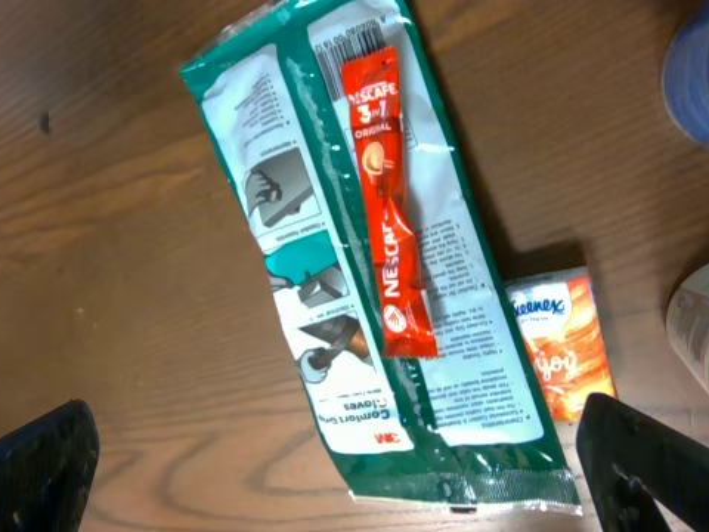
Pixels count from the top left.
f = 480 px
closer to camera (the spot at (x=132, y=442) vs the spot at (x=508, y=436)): the spot at (x=508, y=436)
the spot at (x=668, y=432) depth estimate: 8cm
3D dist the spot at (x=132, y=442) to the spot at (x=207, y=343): 13cm
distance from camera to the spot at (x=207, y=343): 34cm
